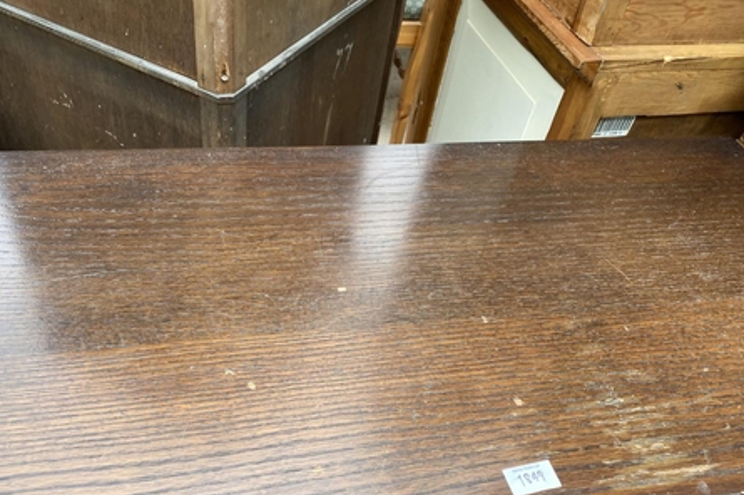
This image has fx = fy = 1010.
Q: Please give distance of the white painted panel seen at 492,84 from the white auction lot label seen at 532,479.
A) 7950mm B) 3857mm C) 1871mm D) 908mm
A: D
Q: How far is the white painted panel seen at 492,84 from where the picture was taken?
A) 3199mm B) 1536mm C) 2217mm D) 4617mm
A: B
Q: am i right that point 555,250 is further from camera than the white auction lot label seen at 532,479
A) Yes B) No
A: A
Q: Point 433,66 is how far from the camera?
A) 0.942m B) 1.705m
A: B
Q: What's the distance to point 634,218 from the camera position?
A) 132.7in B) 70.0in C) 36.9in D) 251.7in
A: C
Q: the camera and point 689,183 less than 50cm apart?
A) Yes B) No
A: B
